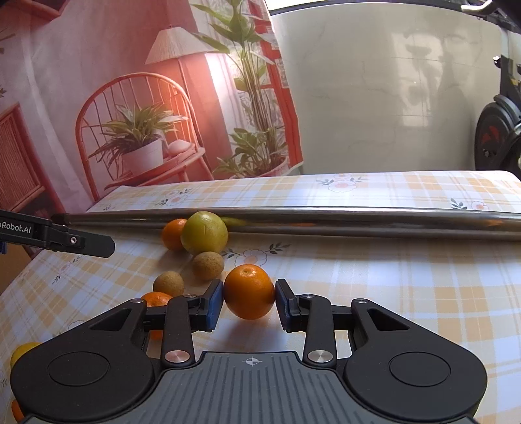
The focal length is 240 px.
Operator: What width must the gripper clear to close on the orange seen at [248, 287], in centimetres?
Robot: 2.9 cm
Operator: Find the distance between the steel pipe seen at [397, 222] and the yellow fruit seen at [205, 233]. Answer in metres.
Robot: 0.174 m
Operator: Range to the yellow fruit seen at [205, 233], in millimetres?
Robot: 224 mm
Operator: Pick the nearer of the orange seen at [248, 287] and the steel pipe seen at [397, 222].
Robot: the orange
